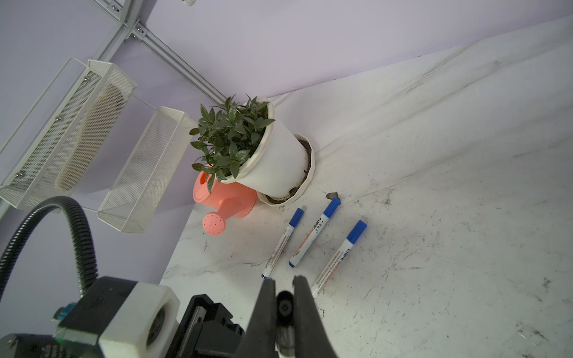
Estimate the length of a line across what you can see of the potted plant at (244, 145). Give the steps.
True size ≈ 21.3 cm
Edge pixels: (197, 140), (306, 152)
Size in the image = √((306 - 197)² + (152 - 140)²) = 110 px
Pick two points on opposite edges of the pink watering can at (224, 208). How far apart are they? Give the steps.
True size ≈ 12.1 cm
Edge pixels: (194, 199), (246, 215)
Size in the image = √((246 - 194)² + (215 - 199)²) = 54 px
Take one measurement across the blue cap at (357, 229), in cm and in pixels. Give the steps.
True size ≈ 3.3 cm
Edge pixels: (350, 241), (363, 222)
Size in the image = √((363 - 350)² + (241 - 222)²) = 23 px
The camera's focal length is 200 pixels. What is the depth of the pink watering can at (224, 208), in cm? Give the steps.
Distance = focal length · true size / size in the image = 200 · 12.1 / 54 = 44.8 cm
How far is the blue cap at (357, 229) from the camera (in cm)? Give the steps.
Distance = focal length · true size / size in the image = 200 · 3.3 / 23 = 28.7 cm
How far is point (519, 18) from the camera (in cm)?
26.9
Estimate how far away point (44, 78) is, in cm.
46.8
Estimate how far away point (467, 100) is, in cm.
28.3
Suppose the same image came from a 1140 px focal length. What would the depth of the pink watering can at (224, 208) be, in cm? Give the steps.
Distance = focal length · true size / size in the image = 1140 · 12.1 / 54 = 255.4 cm
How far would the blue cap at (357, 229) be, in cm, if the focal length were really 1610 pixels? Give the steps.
Distance = focal length · true size / size in the image = 1610 · 3.3 / 23 = 231.0 cm
